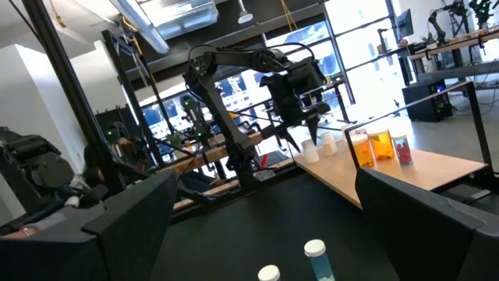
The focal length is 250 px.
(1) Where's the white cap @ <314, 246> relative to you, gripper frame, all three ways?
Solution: Right by 75 millimeters / down by 188 millimeters / forward by 163 millimeters
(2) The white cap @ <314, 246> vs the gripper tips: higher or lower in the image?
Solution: Lower
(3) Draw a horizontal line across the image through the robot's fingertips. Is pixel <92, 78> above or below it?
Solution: Above
